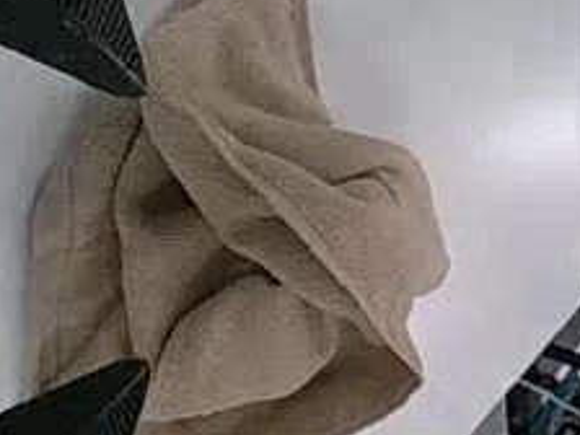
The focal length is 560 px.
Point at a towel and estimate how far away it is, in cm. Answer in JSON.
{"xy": [236, 257], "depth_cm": 31.5}
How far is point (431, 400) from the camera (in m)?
0.56
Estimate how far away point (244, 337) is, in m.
0.30
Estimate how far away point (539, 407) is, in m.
2.69
